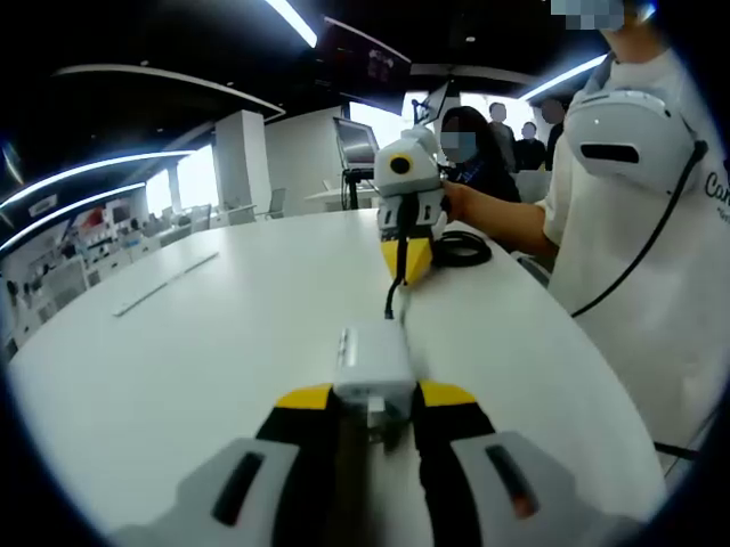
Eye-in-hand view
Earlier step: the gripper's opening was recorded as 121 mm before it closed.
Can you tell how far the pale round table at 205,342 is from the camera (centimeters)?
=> about 17.4 cm
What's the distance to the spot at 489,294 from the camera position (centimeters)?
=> about 21.1 cm
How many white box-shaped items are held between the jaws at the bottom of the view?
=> Just one
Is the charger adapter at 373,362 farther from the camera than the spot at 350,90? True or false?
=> false
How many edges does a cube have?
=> A cube has twelve edges.
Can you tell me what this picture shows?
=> A gripper holds a small white block-shaped item over a white table in an office, while a person beside the table holds another device with a yellow tip.
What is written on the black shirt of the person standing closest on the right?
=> The shirt of the person closest on the right is white, not black, and only part of its lettering can be seen.
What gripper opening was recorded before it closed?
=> 121 mm
